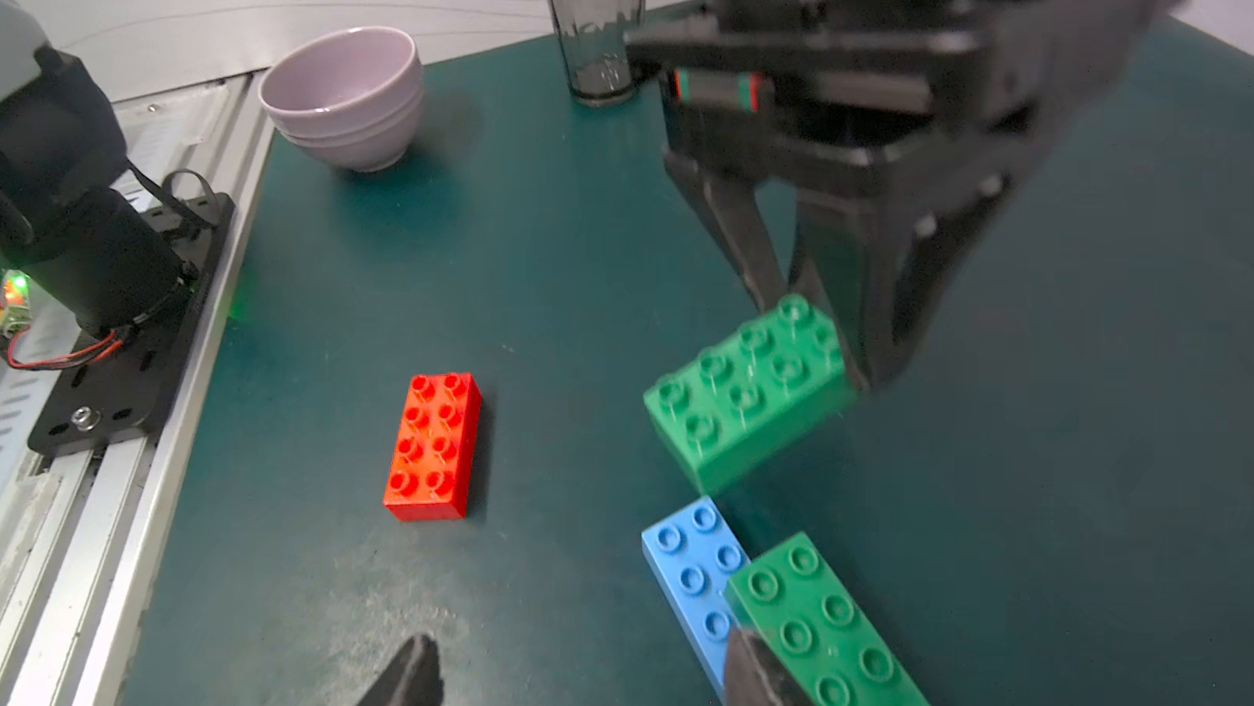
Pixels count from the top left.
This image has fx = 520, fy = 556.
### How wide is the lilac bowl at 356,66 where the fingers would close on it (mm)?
106

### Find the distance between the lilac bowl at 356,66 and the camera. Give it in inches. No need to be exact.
17

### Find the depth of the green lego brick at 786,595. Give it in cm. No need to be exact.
18

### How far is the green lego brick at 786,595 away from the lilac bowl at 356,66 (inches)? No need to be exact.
18

